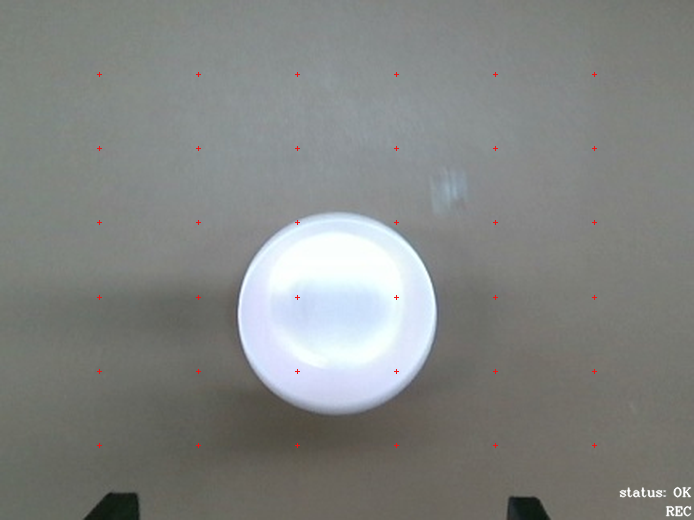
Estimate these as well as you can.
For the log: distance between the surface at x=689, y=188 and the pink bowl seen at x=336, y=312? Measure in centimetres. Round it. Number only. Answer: 26
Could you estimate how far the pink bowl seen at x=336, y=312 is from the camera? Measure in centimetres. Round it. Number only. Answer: 42
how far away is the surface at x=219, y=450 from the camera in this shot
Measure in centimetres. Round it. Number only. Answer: 43
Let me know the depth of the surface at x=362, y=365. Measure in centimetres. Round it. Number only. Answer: 42
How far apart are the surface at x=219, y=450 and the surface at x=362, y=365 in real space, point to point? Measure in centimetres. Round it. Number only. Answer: 12
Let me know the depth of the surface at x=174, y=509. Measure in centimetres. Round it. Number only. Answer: 43
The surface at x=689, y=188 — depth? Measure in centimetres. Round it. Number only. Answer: 43
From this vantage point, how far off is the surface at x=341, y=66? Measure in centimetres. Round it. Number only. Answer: 41
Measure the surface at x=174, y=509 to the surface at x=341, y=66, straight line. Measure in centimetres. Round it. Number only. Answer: 32
